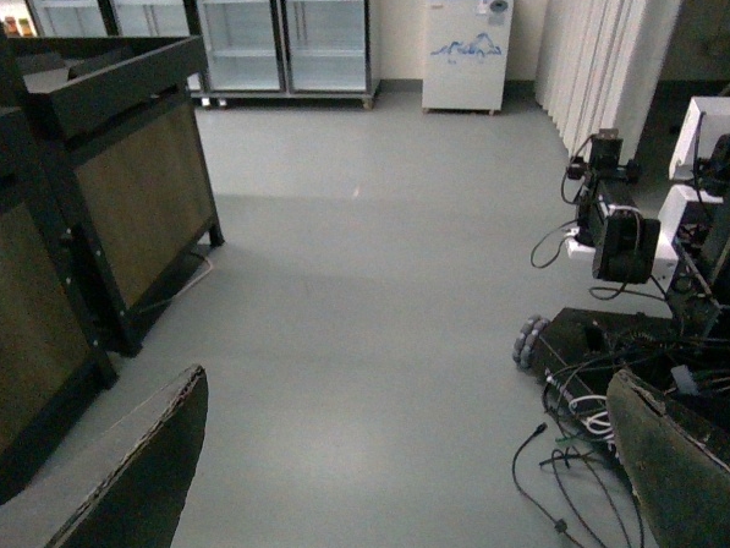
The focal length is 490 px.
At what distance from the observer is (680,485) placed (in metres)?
0.08

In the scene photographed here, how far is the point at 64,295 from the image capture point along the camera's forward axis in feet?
3.60

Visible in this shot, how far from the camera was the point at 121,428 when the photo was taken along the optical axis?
78 millimetres

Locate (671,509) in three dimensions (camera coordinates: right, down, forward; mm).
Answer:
(52, 40, 82)

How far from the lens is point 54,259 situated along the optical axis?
3.491 feet

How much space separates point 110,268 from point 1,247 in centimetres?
30.4

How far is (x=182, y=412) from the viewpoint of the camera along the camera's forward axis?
8.6 cm

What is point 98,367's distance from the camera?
119.1 centimetres

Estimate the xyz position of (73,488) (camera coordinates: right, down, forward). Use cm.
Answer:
(-4.0, 2.9, 6.6)

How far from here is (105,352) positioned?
1.21 m

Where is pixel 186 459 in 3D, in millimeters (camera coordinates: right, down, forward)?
(-33, 34, 89)

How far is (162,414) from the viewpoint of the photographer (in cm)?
8.1

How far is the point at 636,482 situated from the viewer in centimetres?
9.1

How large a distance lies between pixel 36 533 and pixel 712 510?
9.5cm
